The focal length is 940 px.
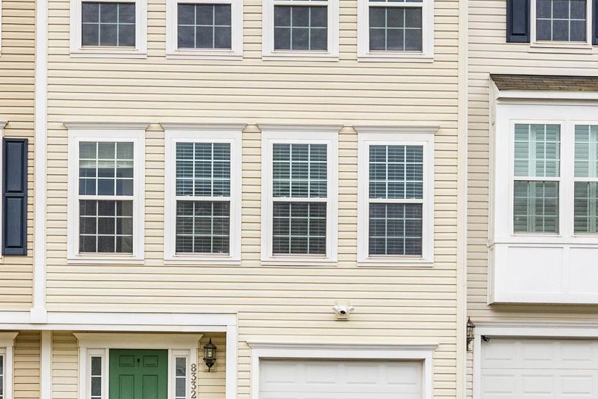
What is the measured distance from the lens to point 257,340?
13393mm

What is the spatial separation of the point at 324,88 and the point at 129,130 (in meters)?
2.87

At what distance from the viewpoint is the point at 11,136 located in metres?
13.1

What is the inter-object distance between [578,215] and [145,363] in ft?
22.0

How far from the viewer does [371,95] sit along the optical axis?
13.6 metres

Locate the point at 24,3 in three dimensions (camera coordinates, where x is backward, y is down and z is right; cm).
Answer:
(-1313, -284, -397)

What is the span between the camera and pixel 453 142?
13.7m

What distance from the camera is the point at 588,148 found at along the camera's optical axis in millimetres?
14134

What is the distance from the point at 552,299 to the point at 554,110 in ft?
9.12

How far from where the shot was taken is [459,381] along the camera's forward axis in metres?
13.7

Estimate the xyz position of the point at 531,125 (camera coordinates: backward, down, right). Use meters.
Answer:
(-14.06, -1.11, 3.39)

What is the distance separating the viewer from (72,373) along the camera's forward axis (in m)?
13.5

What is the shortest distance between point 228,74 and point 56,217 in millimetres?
3215

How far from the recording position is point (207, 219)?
44.0 feet

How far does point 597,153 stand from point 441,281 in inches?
119

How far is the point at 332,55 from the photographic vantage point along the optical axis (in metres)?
13.5

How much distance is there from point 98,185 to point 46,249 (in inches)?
46.1

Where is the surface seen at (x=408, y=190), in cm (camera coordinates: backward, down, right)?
(-1368, -14, 156)
